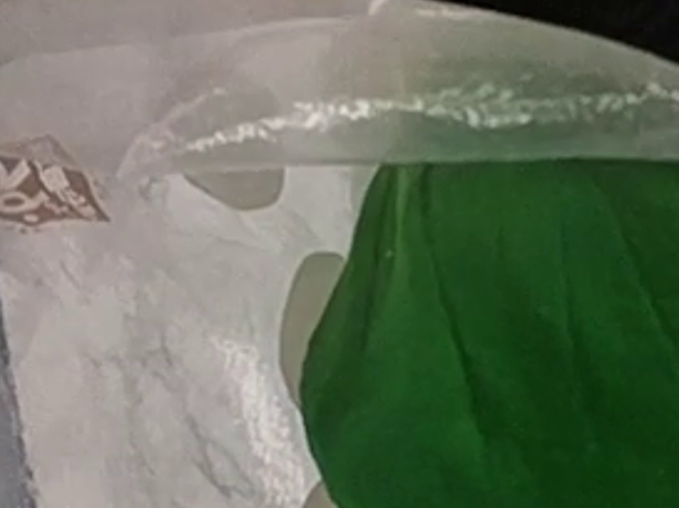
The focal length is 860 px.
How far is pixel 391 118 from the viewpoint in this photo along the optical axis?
102 millimetres

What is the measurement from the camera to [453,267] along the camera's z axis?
90mm

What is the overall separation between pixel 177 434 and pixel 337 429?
0.641 feet

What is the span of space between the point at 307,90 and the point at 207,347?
0.601 ft

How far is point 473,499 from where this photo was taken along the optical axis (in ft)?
0.233

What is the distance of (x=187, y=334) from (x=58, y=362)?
5.8 cm

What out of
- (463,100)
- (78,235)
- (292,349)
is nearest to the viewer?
(463,100)

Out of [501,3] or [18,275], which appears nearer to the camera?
[501,3]

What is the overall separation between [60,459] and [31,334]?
5.2 cm

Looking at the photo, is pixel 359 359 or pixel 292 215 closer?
pixel 359 359

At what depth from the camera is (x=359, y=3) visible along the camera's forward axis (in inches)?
3.74

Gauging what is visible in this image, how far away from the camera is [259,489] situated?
0.830ft

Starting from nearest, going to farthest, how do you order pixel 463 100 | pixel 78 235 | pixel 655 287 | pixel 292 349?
pixel 655 287
pixel 463 100
pixel 292 349
pixel 78 235

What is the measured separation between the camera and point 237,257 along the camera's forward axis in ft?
0.935

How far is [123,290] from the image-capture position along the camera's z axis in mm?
301

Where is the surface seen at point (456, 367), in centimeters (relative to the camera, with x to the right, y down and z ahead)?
(1.1, 1.1, 8.1)

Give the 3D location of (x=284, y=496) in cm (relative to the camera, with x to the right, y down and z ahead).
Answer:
(-1.7, 7.2, 24.9)

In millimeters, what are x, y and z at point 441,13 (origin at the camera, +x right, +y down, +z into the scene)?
(11, -27, 92)

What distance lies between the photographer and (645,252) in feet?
0.261

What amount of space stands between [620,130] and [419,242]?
25 mm

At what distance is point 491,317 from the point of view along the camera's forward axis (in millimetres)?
83

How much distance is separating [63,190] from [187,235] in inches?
2.82
